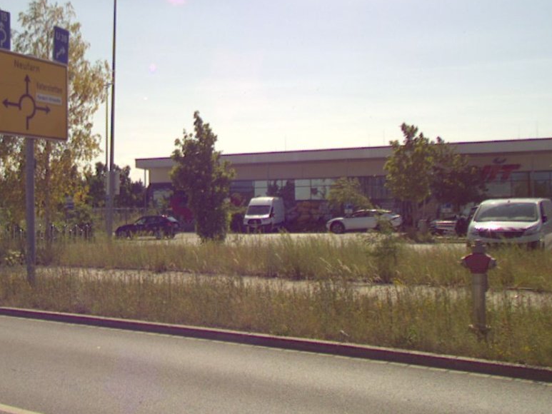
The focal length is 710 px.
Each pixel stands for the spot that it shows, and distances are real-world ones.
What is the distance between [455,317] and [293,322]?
192 centimetres

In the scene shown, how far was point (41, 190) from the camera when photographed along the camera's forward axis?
19.5 metres

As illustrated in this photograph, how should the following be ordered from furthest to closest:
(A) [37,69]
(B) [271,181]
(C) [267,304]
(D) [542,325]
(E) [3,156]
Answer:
(B) [271,181] > (E) [3,156] > (A) [37,69] > (C) [267,304] > (D) [542,325]

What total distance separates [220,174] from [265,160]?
1456 inches

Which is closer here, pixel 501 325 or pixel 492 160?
pixel 501 325

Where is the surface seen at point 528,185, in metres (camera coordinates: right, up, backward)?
(18.50, 1.60, -60.47)

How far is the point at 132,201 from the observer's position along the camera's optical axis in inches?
2464

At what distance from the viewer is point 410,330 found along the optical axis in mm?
8726

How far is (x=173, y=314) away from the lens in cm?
922

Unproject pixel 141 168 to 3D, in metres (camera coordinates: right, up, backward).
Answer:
(-12.19, 3.39, -64.24)

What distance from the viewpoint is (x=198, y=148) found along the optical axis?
24.2 meters

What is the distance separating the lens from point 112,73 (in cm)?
2183

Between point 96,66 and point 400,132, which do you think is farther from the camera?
point 400,132

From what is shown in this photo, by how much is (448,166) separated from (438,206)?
3181 mm

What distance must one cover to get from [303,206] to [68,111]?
5284cm

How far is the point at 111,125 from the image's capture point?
86.7 ft

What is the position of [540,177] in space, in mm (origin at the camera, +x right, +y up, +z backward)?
(19287, 2189, -60249)

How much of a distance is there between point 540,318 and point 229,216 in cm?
1658

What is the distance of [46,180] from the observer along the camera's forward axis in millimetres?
20172

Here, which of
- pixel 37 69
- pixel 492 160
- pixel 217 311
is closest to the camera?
pixel 217 311

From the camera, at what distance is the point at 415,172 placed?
3825 centimetres

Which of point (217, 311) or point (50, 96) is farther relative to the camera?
point (50, 96)

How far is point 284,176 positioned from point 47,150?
45.7m
